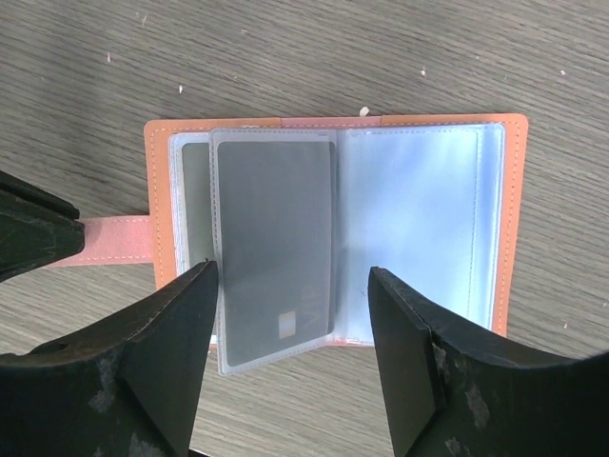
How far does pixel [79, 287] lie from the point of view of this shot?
20.1 centimeters
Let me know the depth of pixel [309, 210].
16.6 centimeters
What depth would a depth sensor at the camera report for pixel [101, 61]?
17.9 centimeters
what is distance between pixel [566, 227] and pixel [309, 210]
11.4 centimeters
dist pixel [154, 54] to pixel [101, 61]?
2.5 centimeters
